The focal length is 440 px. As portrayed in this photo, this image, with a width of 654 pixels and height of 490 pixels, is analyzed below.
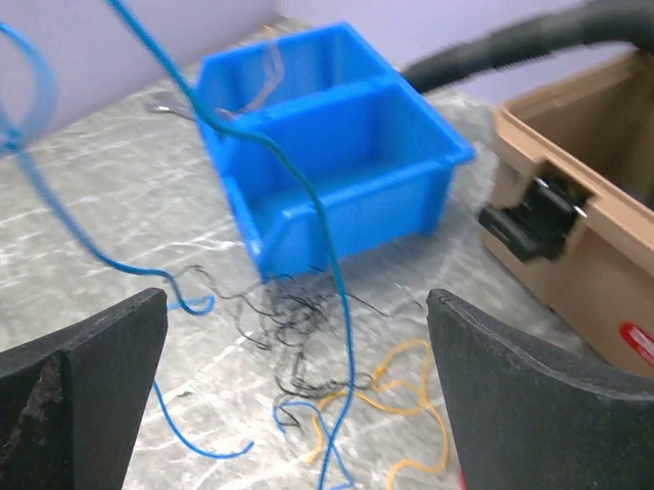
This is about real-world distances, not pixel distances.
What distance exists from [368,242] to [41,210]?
0.441 m

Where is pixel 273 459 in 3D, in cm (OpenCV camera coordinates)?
(-4.6, 18.4, 37.7)

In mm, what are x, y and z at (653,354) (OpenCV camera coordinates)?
(255, 86, 353)

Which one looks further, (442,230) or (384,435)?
(442,230)

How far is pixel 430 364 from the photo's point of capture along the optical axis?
0.424 metres

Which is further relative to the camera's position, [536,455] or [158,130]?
[158,130]

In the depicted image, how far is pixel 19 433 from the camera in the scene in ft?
0.240

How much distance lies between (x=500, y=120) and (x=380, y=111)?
7.66 inches

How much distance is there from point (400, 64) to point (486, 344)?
0.746m

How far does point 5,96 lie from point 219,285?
48.2cm

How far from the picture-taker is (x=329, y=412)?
1.310 ft

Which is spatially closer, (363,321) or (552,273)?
(552,273)

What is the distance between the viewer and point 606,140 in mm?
480

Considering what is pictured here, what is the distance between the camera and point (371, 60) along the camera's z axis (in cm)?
55.6

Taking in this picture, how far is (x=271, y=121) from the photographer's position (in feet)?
1.585

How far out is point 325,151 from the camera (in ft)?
1.800

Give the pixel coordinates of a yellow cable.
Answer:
(398, 410)

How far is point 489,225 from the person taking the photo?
0.339m
